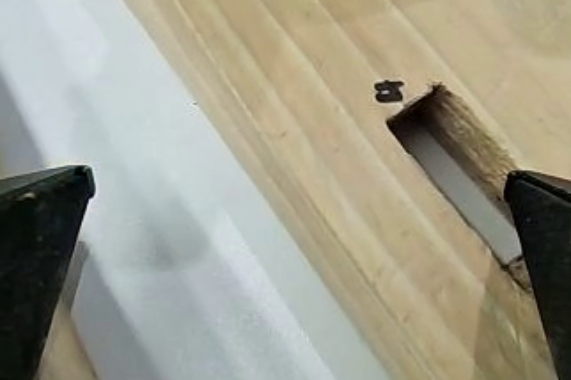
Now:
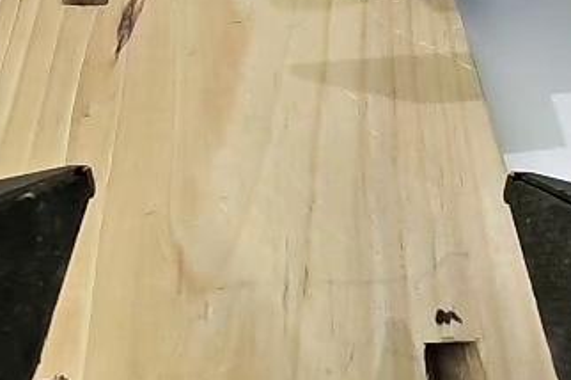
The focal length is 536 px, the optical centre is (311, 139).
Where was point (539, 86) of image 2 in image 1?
out of view
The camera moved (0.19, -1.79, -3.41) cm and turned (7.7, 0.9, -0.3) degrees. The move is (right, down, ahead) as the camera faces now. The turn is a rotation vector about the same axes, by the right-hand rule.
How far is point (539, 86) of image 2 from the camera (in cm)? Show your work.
Match in image 1: out of view, so can't triangulate
Depth ≈ 19.4 cm
